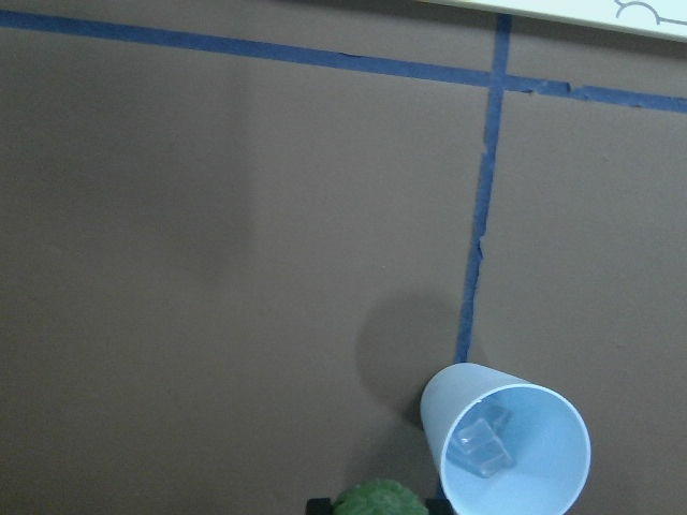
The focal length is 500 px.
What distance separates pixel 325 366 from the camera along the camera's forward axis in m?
0.320

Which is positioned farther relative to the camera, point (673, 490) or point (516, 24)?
point (673, 490)

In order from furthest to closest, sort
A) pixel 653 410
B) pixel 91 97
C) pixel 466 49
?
pixel 653 410, pixel 466 49, pixel 91 97

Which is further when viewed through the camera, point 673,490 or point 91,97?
point 673,490

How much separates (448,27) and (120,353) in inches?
11.37

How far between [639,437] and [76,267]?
0.387 metres

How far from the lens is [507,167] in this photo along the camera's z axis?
32.5 centimetres

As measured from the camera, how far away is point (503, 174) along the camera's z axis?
1.065 ft

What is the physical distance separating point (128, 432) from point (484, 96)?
309mm

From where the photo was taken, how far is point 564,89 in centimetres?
32.5

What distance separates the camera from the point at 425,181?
32.0 centimetres

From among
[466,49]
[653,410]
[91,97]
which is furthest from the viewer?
[653,410]

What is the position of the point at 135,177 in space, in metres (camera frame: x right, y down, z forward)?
(-0.126, -0.050, 0.302)

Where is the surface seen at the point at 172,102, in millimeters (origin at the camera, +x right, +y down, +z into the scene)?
(-104, -96, 302)

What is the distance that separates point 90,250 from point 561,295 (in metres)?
0.302

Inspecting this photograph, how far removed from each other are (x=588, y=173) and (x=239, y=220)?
0.754ft

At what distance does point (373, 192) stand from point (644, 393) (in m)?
0.233

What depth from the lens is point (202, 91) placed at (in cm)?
30.3

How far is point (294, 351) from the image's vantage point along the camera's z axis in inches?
12.51

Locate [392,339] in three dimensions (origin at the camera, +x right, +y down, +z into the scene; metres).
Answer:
(0.031, 0.051, 0.324)

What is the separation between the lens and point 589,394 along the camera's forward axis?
0.339 metres

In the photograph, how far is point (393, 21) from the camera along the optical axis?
312 millimetres

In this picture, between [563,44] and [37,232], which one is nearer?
[37,232]
